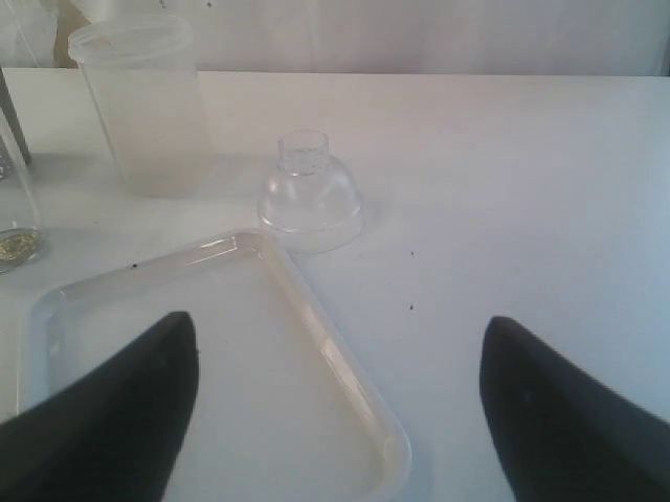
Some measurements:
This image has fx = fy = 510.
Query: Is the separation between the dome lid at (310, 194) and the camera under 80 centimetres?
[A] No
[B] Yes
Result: B
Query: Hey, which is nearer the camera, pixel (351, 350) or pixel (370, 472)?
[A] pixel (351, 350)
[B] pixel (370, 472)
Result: B
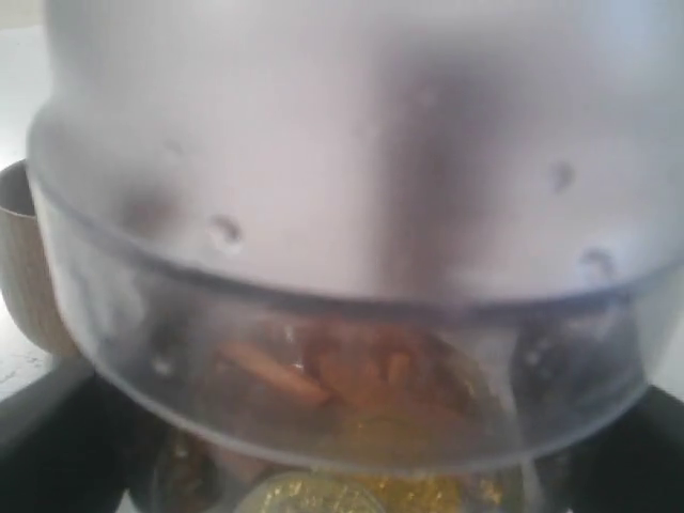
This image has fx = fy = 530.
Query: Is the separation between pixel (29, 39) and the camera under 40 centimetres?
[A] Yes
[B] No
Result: B
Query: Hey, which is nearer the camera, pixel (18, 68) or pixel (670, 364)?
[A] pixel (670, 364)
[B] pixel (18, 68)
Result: A
